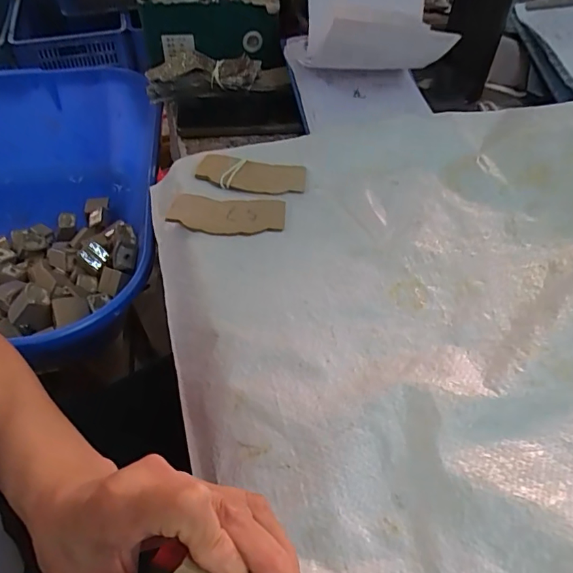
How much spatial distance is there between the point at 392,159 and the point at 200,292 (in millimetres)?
261

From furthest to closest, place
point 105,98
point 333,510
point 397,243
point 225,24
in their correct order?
point 105,98 → point 225,24 → point 397,243 → point 333,510

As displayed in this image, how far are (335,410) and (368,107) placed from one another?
390 millimetres

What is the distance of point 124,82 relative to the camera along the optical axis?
2.729 ft

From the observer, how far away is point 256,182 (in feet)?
1.576

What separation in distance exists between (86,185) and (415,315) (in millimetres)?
745

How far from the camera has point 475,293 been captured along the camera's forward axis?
0.400m

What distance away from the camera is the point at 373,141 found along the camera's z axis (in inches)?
21.00

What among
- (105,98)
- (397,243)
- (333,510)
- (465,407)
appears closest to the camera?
(333,510)

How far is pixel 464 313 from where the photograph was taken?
0.384m

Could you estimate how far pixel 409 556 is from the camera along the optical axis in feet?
0.867

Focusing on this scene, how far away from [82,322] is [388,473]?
35.0 centimetres

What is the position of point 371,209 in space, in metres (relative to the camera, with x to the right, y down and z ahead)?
(0.081, -0.073, 0.457)

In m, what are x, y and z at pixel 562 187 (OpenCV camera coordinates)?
(0.273, -0.098, 0.480)

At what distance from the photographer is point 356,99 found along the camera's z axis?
0.574 m

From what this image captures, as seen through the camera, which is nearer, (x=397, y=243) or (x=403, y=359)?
(x=403, y=359)

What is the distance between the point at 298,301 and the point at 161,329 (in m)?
0.988

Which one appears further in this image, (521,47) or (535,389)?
(521,47)

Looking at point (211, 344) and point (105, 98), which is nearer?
point (211, 344)

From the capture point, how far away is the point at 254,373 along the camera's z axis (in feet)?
1.116

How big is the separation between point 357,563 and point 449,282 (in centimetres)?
23.9

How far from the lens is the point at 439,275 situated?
41.3 centimetres

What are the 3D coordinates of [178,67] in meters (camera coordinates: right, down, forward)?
(-0.133, -0.269, 0.586)
